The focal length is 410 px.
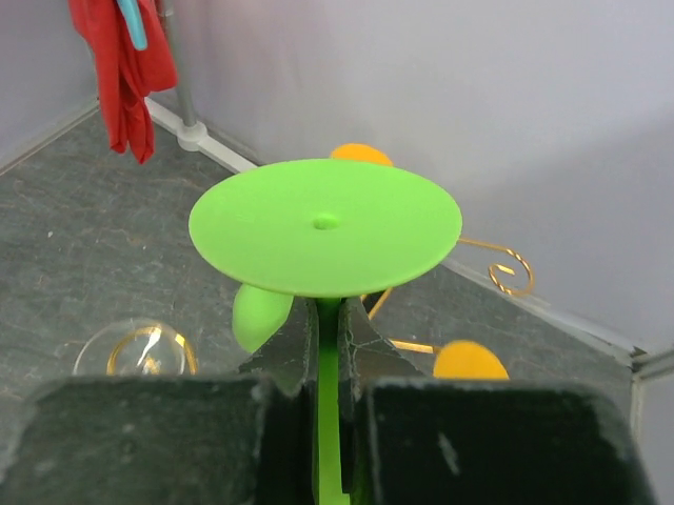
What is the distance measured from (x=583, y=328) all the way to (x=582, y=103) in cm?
44.4

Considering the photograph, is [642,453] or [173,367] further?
[642,453]

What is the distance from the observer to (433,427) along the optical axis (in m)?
0.032

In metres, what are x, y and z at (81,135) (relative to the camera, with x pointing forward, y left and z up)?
(0.755, 0.473, 0.220)

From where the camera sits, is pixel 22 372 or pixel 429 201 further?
pixel 22 372

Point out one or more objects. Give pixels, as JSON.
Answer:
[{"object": "green wine glass", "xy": [328, 225]}]

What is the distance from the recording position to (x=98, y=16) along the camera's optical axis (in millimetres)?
387

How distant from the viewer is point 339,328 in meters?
0.104

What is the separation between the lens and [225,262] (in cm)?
9.6

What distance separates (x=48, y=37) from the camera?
2.350 ft

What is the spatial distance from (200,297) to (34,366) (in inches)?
9.02

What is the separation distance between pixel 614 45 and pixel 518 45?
3.59 inches

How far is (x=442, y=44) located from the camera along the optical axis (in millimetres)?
489

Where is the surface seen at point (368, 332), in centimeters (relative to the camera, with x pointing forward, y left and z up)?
(10.0, -0.8, -1.9)

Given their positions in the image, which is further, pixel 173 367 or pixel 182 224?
pixel 182 224

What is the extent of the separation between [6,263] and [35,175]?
174mm

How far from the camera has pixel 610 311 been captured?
696 mm

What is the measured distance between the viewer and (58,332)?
0.568 m
